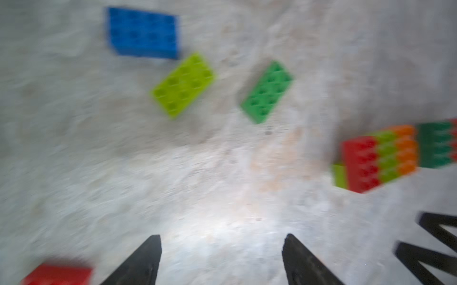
How wide should I open the fingers to get around the green brick @ (x=259, y=103)?

0.032m

What is the longest dimension of the green brick @ (x=259, y=103)?

0.068m

How far is the green brick @ (x=259, y=103) to the blue brick @ (x=141, y=33)?

0.132m

